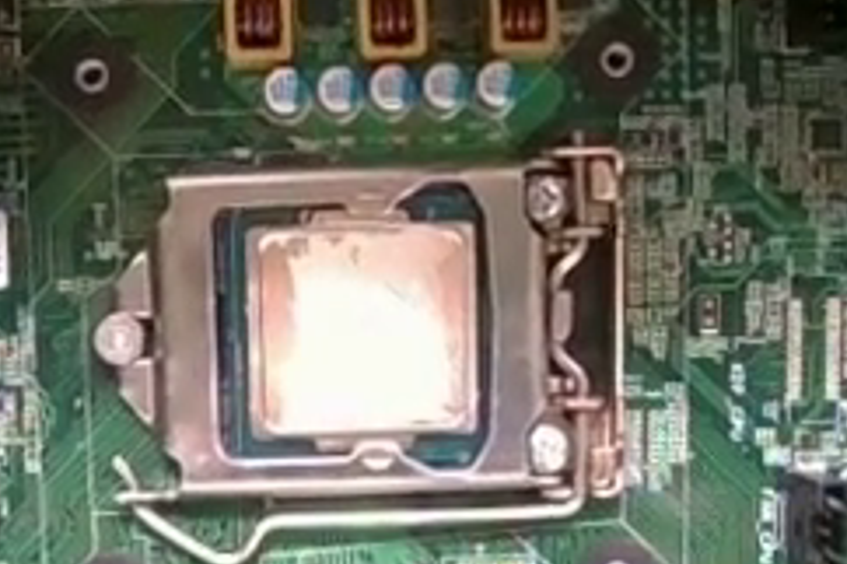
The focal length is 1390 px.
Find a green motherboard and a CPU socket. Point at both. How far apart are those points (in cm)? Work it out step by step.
Green motherboard: pixel (271, 152), depth ≈ 19.8 cm
CPU socket: pixel (327, 334), depth ≈ 19.8 cm
Difference across the image ≈ 2.7 cm
Depth difference = 19.8 - 19.8 = 0.0 cm
Distance = √(difference across the image² + depth difference²) = √(2.7² + 0.0²) = 2.7 cm
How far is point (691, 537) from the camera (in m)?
0.206
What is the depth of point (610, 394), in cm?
20.2
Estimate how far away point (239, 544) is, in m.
0.205
